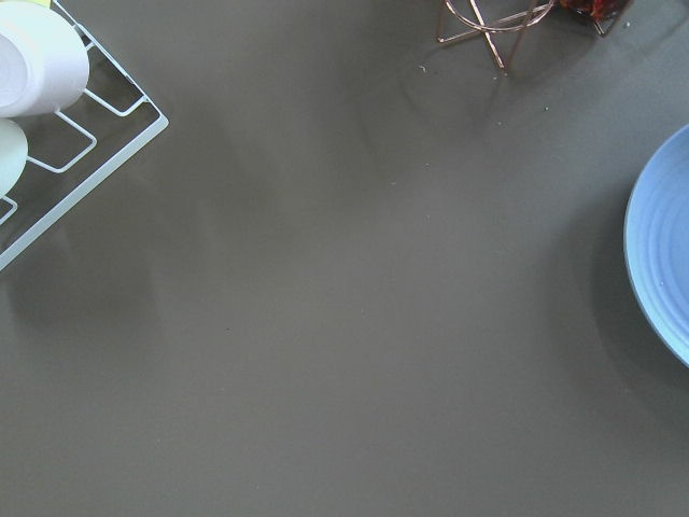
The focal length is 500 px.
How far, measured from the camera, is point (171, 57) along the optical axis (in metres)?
0.447

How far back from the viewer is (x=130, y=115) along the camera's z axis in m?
0.434

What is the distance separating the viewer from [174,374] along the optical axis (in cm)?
39.3

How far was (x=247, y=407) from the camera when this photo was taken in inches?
15.13

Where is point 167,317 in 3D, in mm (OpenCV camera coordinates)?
(-143, 45, 403)

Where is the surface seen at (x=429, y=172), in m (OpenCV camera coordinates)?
(0.068, -0.072, 0.409)

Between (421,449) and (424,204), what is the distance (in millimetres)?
188

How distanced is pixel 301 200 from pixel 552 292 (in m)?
0.210

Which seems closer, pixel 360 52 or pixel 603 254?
pixel 603 254

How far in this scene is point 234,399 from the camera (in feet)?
1.268

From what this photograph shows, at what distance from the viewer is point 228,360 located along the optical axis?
15.46 inches

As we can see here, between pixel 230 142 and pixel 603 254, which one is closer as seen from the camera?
pixel 603 254

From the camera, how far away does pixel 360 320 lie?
39.1cm

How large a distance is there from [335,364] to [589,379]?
0.189 m

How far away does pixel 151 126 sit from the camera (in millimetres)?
423

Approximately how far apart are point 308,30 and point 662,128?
1.004 feet

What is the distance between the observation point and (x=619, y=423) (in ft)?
1.188

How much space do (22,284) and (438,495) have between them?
374mm

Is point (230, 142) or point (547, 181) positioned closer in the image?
point (547, 181)

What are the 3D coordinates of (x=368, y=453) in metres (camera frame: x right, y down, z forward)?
(0.018, 0.143, 0.371)

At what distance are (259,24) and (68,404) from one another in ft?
1.176
